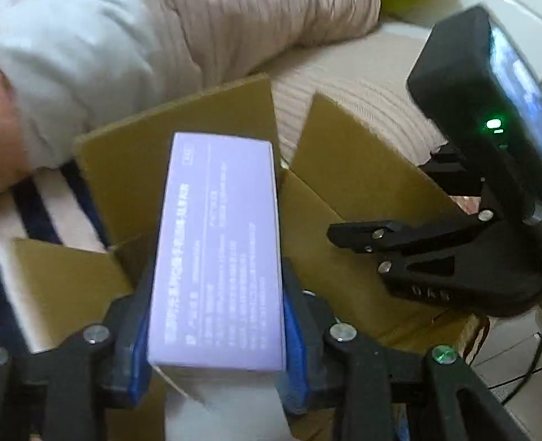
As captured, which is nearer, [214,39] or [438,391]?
[438,391]

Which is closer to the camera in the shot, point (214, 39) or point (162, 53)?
point (162, 53)

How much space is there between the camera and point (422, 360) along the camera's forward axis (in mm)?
80

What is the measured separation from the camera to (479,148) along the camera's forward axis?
10.0 centimetres

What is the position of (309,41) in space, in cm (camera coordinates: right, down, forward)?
(6.4, -25.7, 45.7)

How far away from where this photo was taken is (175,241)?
0.339 ft

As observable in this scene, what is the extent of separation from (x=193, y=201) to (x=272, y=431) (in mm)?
81

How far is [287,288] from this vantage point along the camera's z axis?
0.107 meters

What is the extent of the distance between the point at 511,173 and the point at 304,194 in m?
0.164

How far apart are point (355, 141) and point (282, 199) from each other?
89mm

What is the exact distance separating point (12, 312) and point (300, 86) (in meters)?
0.397

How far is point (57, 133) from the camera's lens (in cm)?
27.4

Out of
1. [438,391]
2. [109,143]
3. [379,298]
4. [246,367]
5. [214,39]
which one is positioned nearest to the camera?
[438,391]

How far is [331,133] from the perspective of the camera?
0.209 metres

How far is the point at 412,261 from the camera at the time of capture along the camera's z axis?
6.25 inches

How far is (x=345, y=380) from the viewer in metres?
0.070

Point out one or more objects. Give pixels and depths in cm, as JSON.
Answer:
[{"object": "striped blanket", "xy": [5, 224], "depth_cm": 29.1}]

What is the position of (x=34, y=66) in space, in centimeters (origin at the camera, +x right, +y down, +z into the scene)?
(-19.5, -12.5, 21.8)
